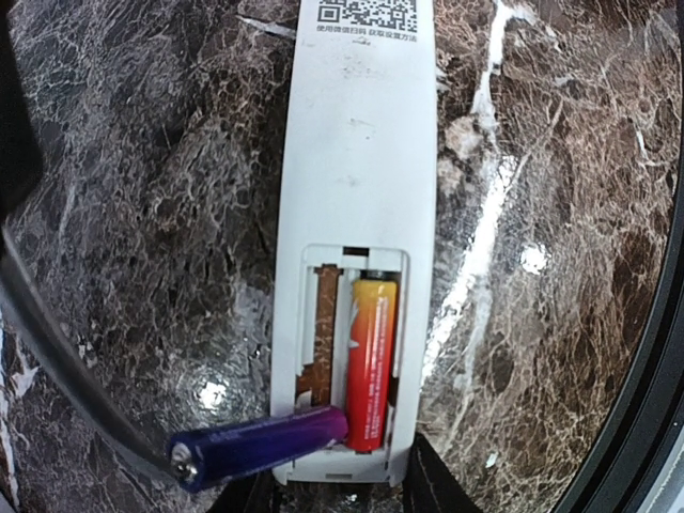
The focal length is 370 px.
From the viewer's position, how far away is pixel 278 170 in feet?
0.335

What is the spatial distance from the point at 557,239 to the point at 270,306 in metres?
0.091

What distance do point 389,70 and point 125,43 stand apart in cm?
9.7

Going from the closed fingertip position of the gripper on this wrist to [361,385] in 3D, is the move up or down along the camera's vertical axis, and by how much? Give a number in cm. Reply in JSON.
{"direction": "up", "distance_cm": 2.4}

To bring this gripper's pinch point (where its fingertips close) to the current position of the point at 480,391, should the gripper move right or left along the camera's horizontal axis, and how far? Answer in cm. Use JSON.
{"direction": "right", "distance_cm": 4.2}

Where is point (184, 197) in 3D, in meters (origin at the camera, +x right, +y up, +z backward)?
(-0.044, 0.018, -0.101)

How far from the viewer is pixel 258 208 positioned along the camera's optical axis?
10.2 centimetres

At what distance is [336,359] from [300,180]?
0.139 ft

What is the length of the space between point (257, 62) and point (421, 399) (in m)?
0.115

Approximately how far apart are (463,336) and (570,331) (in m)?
0.040

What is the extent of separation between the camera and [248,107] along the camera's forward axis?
0.336ft

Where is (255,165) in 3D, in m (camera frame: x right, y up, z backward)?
(-0.022, 0.027, -0.102)

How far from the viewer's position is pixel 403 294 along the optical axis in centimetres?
8.2

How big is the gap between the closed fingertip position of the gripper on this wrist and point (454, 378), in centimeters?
3.9

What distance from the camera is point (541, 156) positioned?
0.103m

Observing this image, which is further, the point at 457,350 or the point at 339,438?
the point at 457,350

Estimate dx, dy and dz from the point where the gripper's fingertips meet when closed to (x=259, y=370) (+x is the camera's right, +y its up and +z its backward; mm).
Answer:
(-23, 22, -8)

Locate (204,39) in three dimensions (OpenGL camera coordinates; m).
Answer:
(-0.043, 0.074, -0.103)

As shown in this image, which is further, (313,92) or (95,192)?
(95,192)

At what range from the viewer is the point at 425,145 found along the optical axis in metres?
0.082

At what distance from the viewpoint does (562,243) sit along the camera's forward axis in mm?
102

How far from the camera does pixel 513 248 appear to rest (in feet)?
0.335

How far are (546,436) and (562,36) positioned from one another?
0.148m

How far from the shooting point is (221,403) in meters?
0.100

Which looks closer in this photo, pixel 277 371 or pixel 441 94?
pixel 277 371
